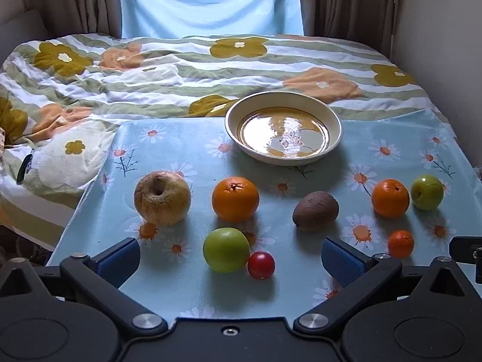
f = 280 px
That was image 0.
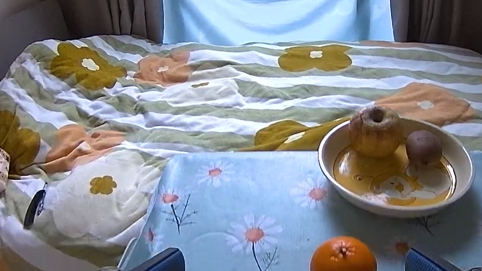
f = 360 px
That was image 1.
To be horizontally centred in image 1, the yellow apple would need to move left.
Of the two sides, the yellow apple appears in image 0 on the left.
